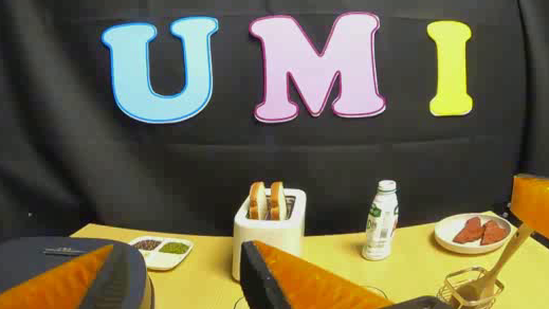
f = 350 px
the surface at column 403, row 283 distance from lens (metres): 0.563
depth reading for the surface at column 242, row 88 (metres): 0.872
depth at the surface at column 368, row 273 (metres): 0.633
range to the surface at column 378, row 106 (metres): 0.865
